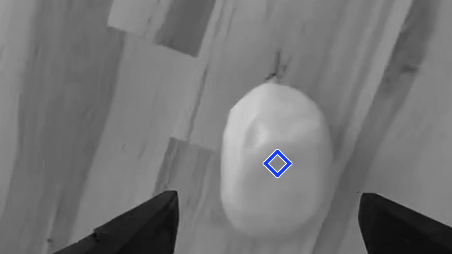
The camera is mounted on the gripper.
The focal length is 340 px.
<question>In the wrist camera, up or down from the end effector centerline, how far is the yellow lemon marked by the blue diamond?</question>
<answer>Should be 0.9 centimeters up.</answer>
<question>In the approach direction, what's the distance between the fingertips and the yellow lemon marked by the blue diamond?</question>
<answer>1.8 centimeters more.</answer>
